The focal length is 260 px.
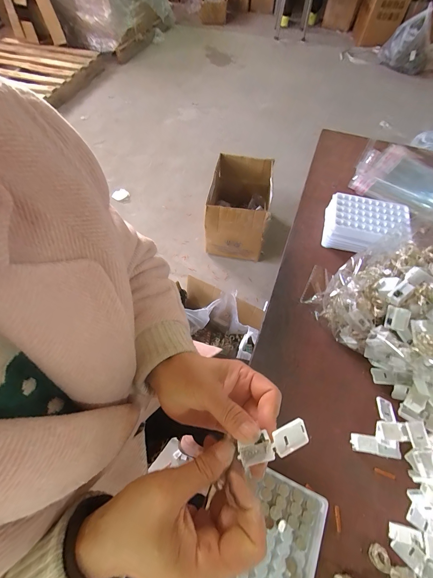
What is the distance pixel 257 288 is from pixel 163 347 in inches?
39.16

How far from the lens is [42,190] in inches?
7.82

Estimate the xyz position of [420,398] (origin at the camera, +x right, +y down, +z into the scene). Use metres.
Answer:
(0.251, 0.135, 0.324)

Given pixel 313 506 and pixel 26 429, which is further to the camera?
pixel 313 506

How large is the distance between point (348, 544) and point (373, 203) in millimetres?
482

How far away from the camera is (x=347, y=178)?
1.748 feet

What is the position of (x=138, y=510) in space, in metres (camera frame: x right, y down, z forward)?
(-0.052, 0.147, 0.171)

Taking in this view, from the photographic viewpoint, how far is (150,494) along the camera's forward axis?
0.174 metres

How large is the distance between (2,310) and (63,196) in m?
0.100

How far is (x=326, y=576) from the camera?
0.257 metres

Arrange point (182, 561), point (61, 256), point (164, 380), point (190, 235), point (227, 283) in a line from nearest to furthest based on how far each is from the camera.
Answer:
point (182, 561)
point (61, 256)
point (164, 380)
point (227, 283)
point (190, 235)

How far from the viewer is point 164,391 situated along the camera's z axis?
0.249m

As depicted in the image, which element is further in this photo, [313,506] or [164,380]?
[313,506]

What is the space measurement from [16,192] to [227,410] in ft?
0.762

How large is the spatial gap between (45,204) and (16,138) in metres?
0.046

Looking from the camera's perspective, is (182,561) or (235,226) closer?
(182,561)

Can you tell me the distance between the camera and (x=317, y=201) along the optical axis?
0.514 m

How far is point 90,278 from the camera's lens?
22.7 cm

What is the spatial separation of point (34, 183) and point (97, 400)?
18.8cm

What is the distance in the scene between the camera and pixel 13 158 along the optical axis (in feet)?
0.610

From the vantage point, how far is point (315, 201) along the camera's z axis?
1.682ft

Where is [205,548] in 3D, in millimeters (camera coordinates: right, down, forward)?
(-7, 165, 163)

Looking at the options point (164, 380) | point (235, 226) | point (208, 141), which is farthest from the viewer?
point (208, 141)
